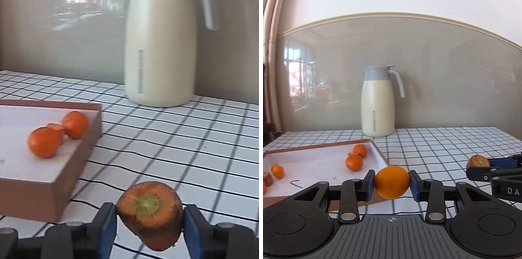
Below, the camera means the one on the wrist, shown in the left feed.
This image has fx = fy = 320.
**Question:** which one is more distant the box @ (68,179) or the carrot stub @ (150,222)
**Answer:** the box

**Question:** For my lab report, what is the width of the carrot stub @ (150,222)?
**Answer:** about 3.3 centimeters

